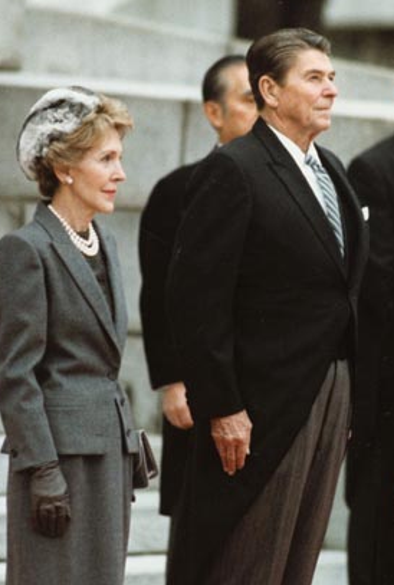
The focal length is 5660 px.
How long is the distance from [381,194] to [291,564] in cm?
417

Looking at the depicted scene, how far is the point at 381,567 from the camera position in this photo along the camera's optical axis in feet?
52.7

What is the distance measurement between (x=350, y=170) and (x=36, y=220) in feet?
16.9

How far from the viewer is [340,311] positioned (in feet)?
49.7

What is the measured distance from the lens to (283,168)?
15.2 m

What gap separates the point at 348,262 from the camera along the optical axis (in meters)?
15.3

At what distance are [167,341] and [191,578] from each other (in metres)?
3.20

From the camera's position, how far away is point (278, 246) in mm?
15014

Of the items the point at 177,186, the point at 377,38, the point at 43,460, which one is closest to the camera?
the point at 43,460

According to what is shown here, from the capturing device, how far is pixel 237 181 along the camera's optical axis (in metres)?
15.0

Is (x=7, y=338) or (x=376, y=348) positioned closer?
(x=7, y=338)

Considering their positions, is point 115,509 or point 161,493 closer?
point 115,509

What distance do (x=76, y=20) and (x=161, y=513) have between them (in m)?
11.0

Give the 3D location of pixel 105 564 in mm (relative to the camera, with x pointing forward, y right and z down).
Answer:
(14365, -232, 690)

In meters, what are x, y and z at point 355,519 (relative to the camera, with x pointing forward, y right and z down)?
(19.75, 0.55, 0.79)

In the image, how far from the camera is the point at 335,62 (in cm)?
3077

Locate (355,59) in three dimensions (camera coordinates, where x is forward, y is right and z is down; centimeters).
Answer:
(4177, 117, -172)

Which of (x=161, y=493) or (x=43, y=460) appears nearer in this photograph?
(x=43, y=460)

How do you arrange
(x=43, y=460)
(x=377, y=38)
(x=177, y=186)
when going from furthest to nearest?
(x=377, y=38) > (x=177, y=186) > (x=43, y=460)

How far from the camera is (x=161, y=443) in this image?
19.8 metres

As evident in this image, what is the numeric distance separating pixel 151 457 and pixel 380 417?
1144mm

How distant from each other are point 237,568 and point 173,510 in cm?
312

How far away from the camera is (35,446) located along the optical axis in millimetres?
14030
